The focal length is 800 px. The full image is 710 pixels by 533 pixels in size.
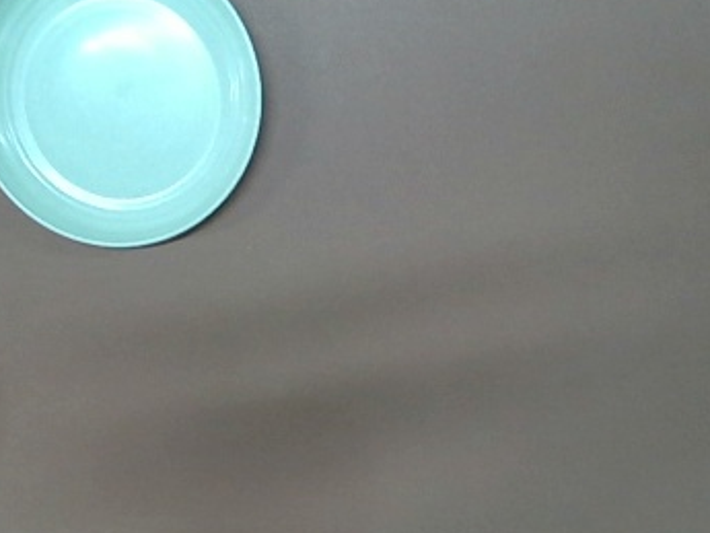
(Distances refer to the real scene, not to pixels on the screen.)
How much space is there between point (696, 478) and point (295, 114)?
0.402 m

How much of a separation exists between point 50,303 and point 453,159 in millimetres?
307

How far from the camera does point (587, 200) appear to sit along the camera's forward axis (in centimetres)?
57.3

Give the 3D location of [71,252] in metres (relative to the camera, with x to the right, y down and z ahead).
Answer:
(-0.205, -0.011, 0.559)

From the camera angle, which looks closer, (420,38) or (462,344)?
(420,38)

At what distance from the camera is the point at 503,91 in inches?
21.84

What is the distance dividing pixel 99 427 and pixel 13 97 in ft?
0.816

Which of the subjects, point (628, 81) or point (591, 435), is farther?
point (591, 435)

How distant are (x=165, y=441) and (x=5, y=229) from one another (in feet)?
0.649

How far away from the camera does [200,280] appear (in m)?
0.568

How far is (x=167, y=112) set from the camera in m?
0.539

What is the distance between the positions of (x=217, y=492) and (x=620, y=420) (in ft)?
1.006

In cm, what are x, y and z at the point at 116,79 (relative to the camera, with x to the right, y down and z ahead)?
(-16.2, -12.7, 53.2)

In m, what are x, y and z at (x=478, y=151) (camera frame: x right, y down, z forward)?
(0.082, -0.078, 0.562)

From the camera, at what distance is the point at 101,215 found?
542 millimetres

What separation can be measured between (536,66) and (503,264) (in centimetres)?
13.4

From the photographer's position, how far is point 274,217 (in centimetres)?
56.2

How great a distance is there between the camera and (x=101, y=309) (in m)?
0.568

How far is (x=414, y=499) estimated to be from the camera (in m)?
0.612

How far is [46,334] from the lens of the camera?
0.570m

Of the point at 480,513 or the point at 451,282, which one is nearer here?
the point at 451,282
